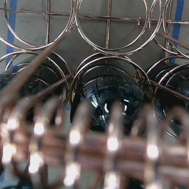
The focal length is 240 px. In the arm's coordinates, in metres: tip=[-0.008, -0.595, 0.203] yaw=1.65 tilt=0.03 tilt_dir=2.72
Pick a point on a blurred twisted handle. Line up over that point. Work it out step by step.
Blurred twisted handle: pixel (106, 146)
Going straight down, the gripper lands at: (106, 141)
Offset right in the image ≈ -0.006 m
Offset up in the image ≈ 0.030 m (measured in the arm's xy plane; from this camera angle, the point appears below the landing spot)
Image right, in the arm's axes = (cos(yaw), sin(yaw)) = (cos(1.65), sin(1.65)) = (-0.079, 0.997)
Image up, in the arm's axes = (-sin(yaw), cos(yaw)) = (-0.997, -0.079)
Move = offset right × image right + offset up × image up = -0.006 × (-0.079, 0.997) + 0.030 × (-0.997, -0.079) = (-0.029, -0.008) m
Goal = tip + move = (-0.008, -0.595) + (-0.029, -0.008) = (-0.037, -0.603) m
Distance to move = √((-0.029)² + (-0.008)²) = 0.030 m
Already lined up (within 0.02 m)? 0.030 ≥ 0.02, so no
